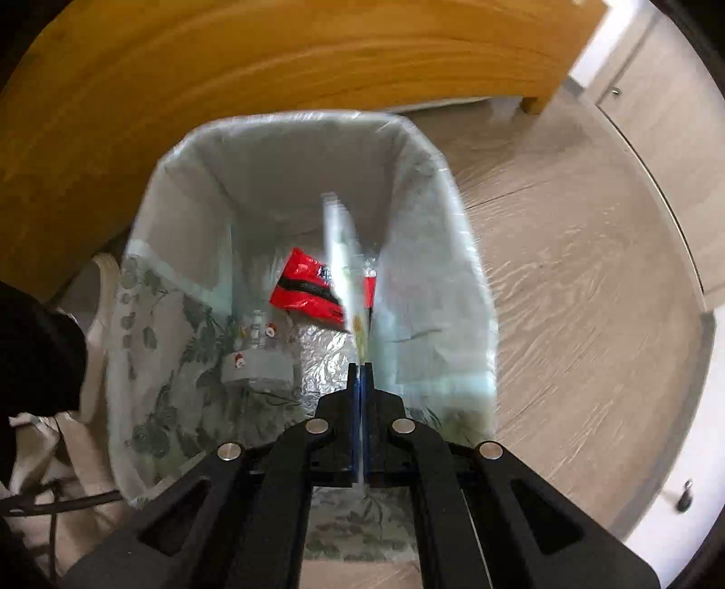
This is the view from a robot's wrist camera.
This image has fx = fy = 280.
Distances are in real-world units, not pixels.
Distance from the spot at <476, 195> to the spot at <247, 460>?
13 inches

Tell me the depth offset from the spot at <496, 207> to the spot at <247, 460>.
-9 inches

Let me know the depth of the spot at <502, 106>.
14 inches

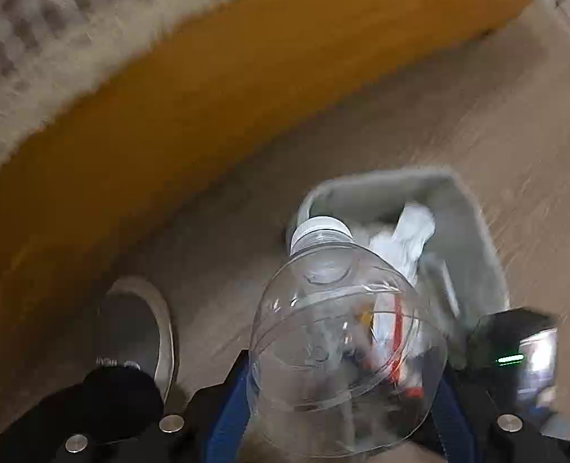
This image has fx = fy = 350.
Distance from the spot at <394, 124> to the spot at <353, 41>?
10 inches

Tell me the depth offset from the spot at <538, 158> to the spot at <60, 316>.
-6 inches

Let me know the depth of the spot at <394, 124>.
20 inches

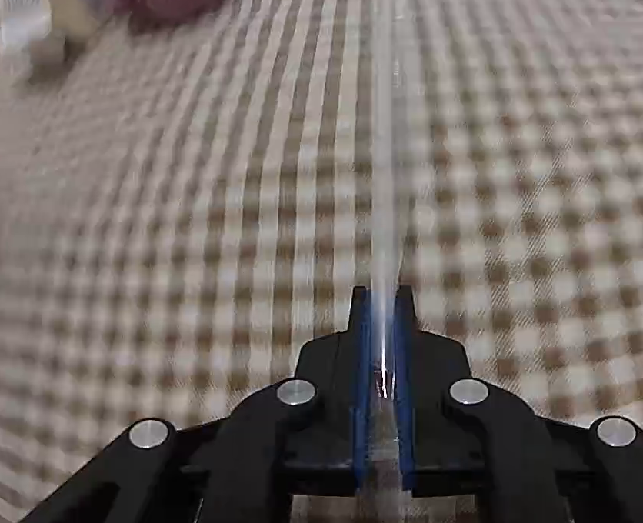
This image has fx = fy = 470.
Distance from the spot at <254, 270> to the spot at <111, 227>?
3 inches

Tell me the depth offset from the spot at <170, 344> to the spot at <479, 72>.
1 inch

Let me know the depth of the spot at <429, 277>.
6 inches

